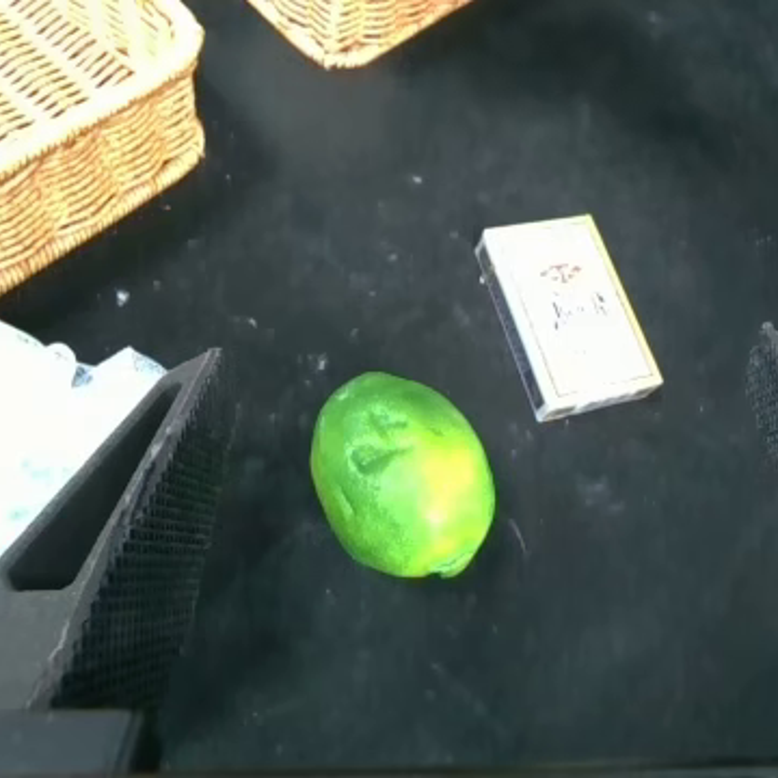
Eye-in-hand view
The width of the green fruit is 0.07 m.
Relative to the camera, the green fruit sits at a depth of 0.24 m.
